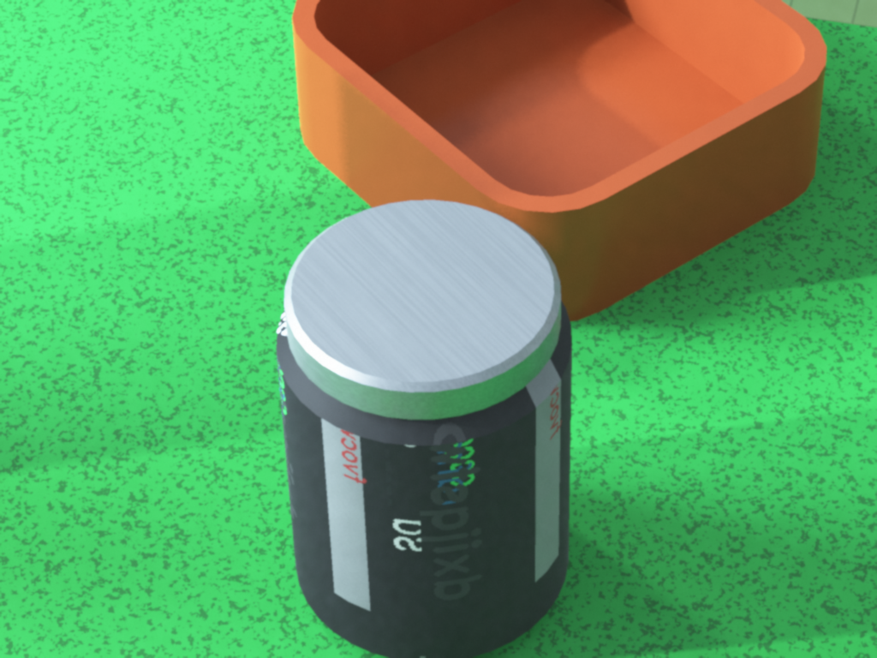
Operator: Tell me the distance from the viewpoint to the bin at pixel column 570, row 120.
Options: 4502 mm | 1027 mm | 1681 mm | 2750 mm
Robot: 1027 mm
Operator: Tell me the distance from the viewpoint to the jar at pixel column 427, row 428.
Options: 1647 mm | 773 mm | 363 mm | 170 mm
Robot: 773 mm
Operator: Tell me the distance from the viewpoint to the point at column 298, row 215.
Options: 543 mm | 997 mm
Robot: 997 mm
Operator: Tell me the distance from the viewpoint to the point at column 307, row 517.
Options: 2320 mm | 1383 mm | 3891 mm | 825 mm
Robot: 825 mm
Operator: Tell me the distance from the viewpoint to the point at column 538, row 354.
Options: 777 mm | 304 mm | 486 mm | 190 mm
Robot: 777 mm
